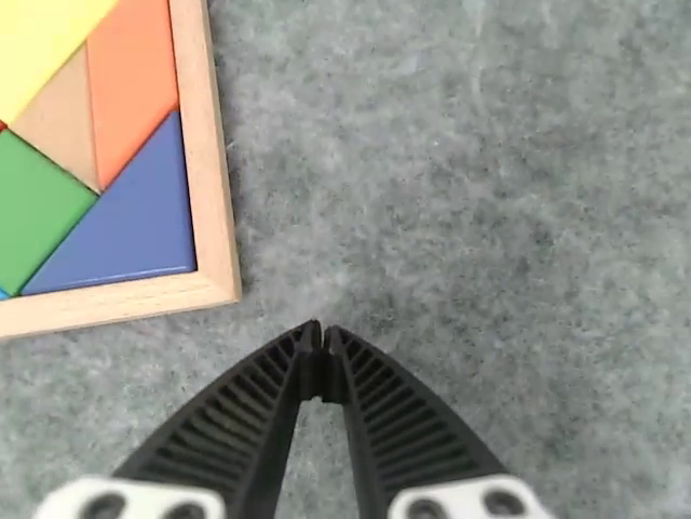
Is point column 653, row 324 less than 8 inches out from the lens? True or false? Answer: True
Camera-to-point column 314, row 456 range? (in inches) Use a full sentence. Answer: The z-distance from the camera to point column 314, row 456 is 5.3 inches.
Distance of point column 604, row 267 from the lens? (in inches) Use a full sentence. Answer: The range from the camera to point column 604, row 267 is 5.5 inches.
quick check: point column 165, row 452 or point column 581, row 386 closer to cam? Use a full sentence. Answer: Between point column 165, row 452 and point column 581, row 386, the one that comes first in depth is point column 165, row 452.
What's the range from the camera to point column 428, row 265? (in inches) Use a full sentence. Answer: Looking through the camera, point column 428, row 265 is about 5.6 inches away.
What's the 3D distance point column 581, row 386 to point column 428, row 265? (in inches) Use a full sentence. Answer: The direct distance between point column 581, row 386 and point column 428, row 265 works out to 2.1 inches.
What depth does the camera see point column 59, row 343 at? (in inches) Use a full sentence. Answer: From the lens, point column 59, row 343 is about 5.6 inches away.
